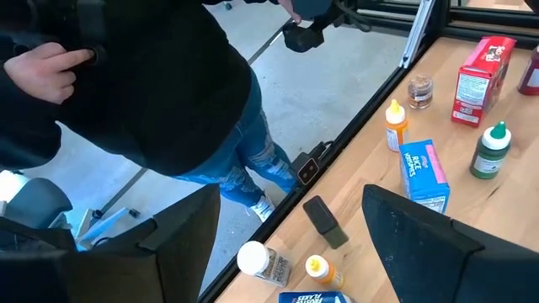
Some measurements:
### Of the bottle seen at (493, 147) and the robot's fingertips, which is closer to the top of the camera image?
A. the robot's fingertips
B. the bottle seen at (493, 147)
B

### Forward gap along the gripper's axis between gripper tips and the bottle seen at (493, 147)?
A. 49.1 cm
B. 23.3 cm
B

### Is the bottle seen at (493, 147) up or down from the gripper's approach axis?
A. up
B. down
B

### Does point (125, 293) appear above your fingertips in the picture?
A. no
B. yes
A

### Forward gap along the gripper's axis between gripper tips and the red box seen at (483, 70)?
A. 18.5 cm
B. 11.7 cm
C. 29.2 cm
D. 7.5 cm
C

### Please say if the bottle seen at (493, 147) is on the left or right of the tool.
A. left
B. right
B

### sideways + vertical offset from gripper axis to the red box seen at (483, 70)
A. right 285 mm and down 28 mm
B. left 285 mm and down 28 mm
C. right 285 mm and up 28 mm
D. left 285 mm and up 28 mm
C

